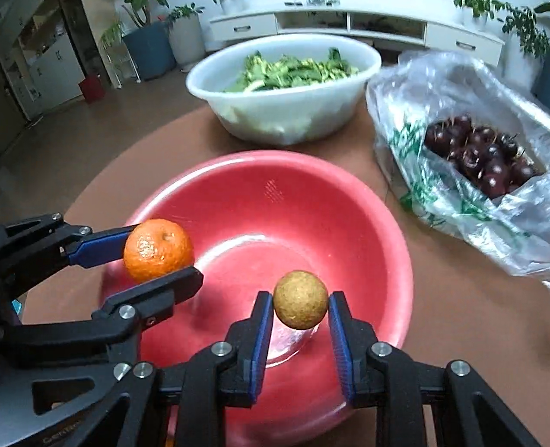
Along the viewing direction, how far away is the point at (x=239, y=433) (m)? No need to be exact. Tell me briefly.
The depth is 0.09 meters.
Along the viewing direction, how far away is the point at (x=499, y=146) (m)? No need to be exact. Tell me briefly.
The depth is 0.20 meters.
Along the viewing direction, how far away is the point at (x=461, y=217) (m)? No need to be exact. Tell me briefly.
The depth is 0.15 meters.
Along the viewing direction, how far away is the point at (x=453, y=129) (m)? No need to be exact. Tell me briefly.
The depth is 0.24 meters.
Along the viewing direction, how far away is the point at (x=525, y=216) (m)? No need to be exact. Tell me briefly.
The depth is 0.13 meters.
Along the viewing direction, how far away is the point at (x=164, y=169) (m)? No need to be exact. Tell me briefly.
The depth is 0.31 meters.
